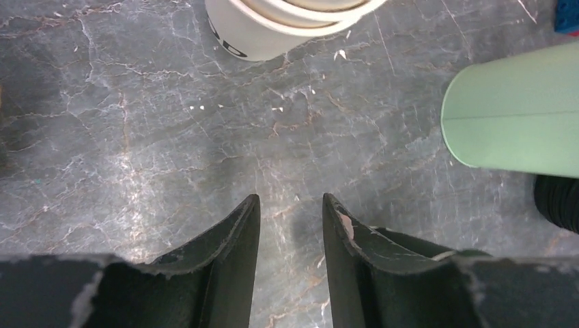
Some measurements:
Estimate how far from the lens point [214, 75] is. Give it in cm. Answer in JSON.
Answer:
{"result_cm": 21.9}
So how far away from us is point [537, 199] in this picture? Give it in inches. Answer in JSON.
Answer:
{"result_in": 13.4}
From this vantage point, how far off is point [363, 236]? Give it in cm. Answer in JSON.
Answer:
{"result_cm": 9.1}
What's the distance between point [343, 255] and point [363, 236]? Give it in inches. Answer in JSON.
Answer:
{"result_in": 0.4}
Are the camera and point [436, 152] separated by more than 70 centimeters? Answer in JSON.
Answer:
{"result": false}
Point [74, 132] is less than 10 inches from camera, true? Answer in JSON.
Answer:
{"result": true}
